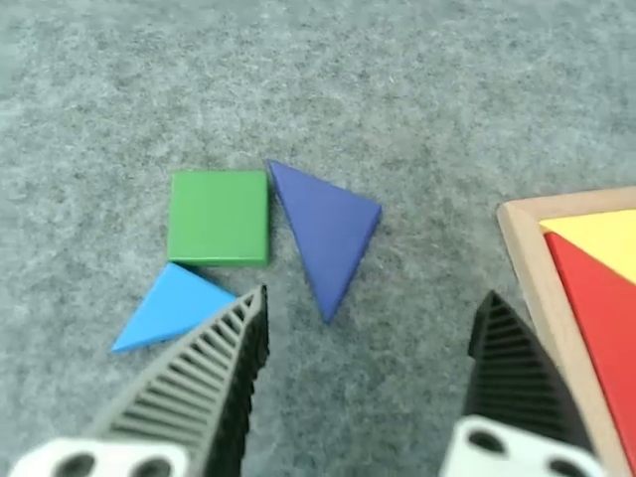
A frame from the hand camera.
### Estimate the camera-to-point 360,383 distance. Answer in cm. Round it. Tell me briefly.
It's about 15 centimeters away.

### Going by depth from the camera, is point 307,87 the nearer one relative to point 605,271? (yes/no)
No

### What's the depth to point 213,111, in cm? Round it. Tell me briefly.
Depth: 19 centimeters.

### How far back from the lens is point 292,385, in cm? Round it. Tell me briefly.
I'd estimate 15 centimeters.

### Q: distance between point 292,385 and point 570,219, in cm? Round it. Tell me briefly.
approx 12 centimeters

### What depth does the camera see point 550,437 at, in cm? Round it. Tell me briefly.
The camera is 8 centimeters from point 550,437.

